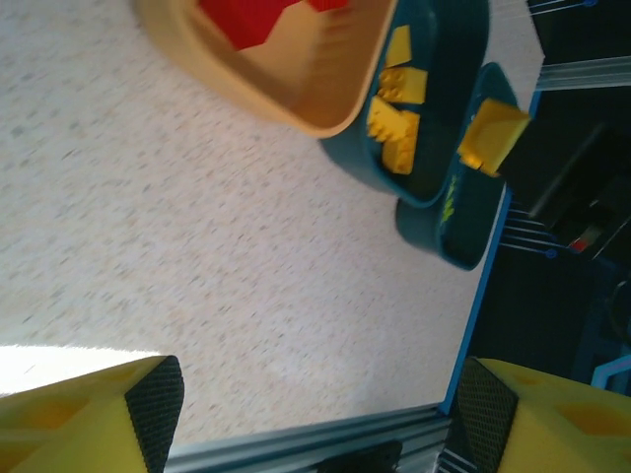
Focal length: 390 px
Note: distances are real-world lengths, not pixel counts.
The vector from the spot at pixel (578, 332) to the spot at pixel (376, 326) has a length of 16.8 in.
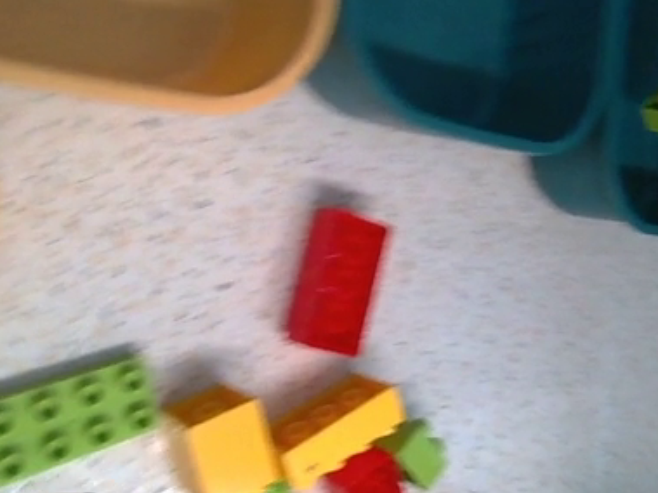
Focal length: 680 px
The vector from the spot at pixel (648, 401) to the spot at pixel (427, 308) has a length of 9.7 in.
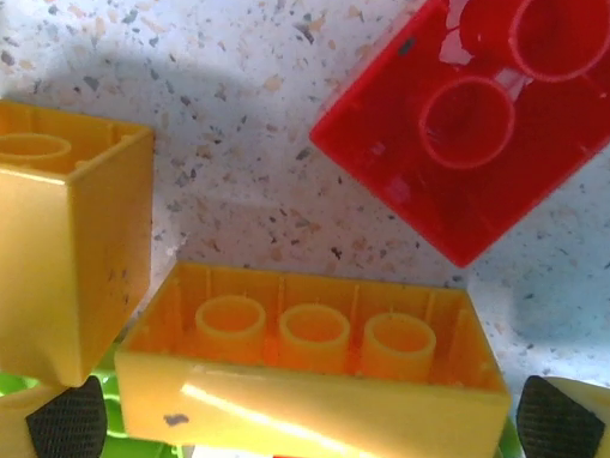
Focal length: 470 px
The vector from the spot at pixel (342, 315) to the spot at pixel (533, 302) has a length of 1.7 in.
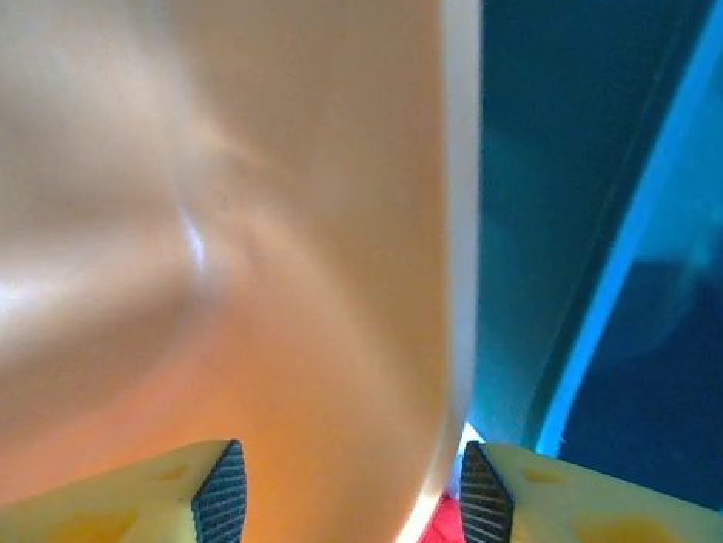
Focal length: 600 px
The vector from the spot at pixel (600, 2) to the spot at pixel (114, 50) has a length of 3.2 in.
